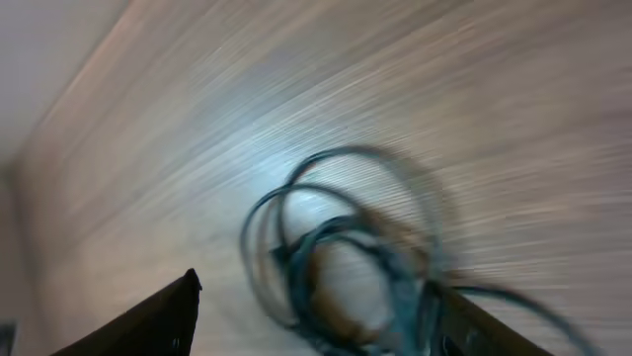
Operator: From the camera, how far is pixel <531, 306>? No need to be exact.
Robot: 8 inches
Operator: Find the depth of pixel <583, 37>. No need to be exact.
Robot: 7 inches
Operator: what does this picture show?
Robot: A blurry close-up of a dark, loosely looped cable on a brown wood-look surface, with dark gripper tips at the bottom edge.
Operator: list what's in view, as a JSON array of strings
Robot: ["dark looped cable", "brown wood-look surface", "dark gripper fingertips"]
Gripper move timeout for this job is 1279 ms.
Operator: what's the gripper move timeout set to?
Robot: The gripper move timeout is 1279 ms.
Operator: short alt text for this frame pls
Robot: Blurry dark cable coiled on a brown surface
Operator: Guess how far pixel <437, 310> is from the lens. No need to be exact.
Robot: 3 inches
